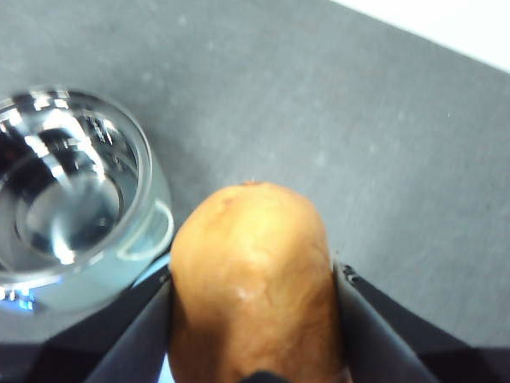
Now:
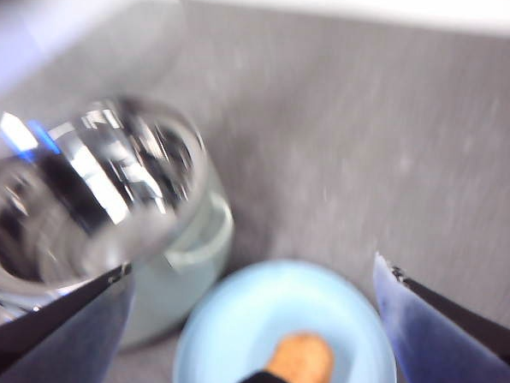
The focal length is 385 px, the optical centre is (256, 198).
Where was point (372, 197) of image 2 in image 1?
[291, 188]
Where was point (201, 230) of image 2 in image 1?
[146, 229]
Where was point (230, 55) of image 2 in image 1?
[173, 7]
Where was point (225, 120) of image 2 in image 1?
[166, 88]
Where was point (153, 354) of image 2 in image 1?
hidden
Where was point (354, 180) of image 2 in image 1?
[279, 170]
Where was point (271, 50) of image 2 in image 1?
[216, 9]
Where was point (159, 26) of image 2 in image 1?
out of view
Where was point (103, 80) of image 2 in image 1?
[32, 16]
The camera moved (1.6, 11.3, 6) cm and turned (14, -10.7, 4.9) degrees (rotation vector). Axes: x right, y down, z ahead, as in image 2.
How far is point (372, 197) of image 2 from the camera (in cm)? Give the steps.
In image 1: (291, 188)
Lens distortion: small
Without the rotation = (291, 188) rotated by (-14, 10.7, -4.9) degrees = (371, 279)
Parallax in y = 279 - 197 = 82 px
Pixels from centre = 279 - 198 = 81 px
Depth = (focal length * move down - pixels from centre * move ahead) / parallax = (385 * 11.3 - 81 * 6) / 82 = (4350.5 - 486) / 82 = 3864.5 / 82 = 47.1 cm
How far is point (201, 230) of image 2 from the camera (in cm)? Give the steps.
In image 1: (146, 229)
Lens distortion: small
Without the rotation = (146, 229) rotated by (-14, 10.7, -4.9) degrees = (224, 331)
Parallax in y = 331 - 230 = 101 px
Pixels from centre = 331 - 198 = 133 px
Depth = (focal length * move down - pixels from centre * move ahead) / parallax = (385 * 11.3 - 133 * 6) / 101 = (4350.5 - 798) / 101 = 3552.5 / 101 = 35.2 cm
